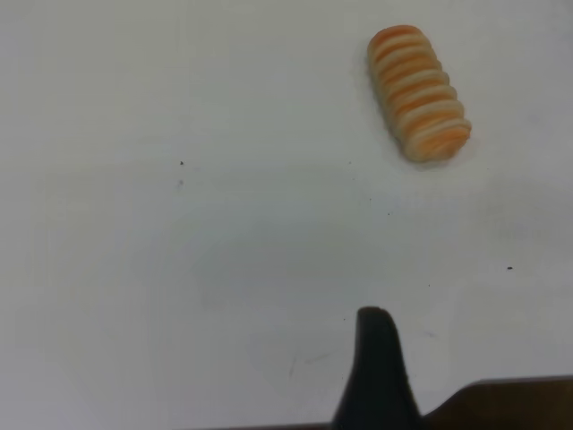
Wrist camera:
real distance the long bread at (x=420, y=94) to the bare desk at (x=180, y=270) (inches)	10.3
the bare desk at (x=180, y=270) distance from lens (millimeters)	460
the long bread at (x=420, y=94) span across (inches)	2.6
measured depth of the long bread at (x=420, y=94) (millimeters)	491
